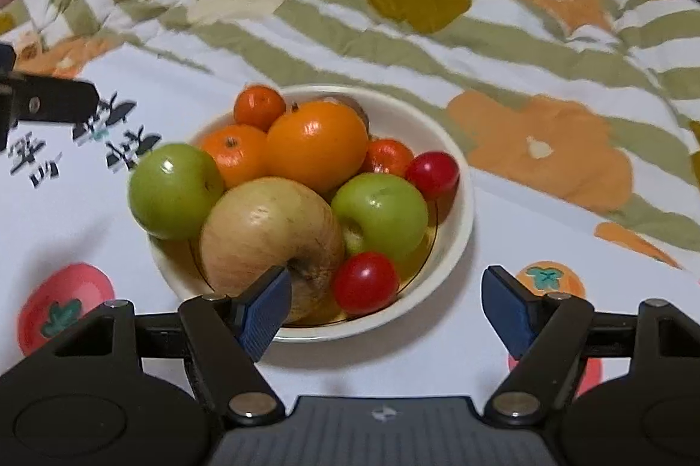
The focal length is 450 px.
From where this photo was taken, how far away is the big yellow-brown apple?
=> Approximately 7.4 inches.
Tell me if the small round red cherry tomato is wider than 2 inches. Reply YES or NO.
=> NO.
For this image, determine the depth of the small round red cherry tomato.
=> Its depth is about 8.1 inches.
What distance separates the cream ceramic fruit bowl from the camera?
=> Its depth is about 9.3 inches.
